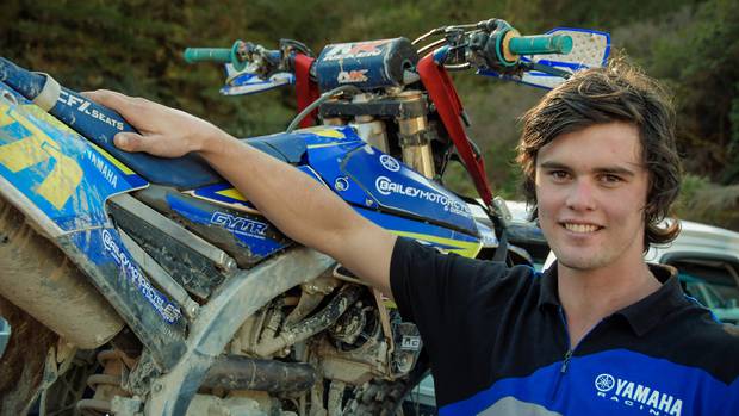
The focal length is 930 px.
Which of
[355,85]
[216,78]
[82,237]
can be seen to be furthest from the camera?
[216,78]

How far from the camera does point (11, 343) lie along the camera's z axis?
8.76 ft

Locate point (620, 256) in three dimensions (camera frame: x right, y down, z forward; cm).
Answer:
(65, 13, 242)

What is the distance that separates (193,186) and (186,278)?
0.25 metres

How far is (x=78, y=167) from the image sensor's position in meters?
2.23

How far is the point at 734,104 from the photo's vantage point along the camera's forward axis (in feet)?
43.3

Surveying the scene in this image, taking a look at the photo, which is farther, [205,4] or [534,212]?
[205,4]

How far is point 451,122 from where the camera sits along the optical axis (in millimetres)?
3422

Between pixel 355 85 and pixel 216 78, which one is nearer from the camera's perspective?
pixel 355 85

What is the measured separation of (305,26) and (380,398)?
1629 cm

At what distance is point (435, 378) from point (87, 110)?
47.5 inches

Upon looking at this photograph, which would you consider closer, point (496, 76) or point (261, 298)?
point (261, 298)

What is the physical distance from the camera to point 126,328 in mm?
2465

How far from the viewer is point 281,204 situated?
2.63m

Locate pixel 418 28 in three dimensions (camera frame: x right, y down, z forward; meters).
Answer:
(0.97, -3.55, 18.33)

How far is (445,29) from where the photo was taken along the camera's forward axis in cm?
351

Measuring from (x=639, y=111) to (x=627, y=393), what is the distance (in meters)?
0.74

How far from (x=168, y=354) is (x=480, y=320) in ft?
2.82

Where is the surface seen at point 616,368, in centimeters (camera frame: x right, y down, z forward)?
(61, 40, 231)

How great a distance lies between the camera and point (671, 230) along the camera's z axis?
2703 millimetres

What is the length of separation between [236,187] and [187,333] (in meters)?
0.43

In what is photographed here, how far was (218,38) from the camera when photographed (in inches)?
612

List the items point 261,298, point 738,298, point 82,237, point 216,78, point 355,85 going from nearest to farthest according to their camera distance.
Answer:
point 82,237, point 261,298, point 355,85, point 738,298, point 216,78
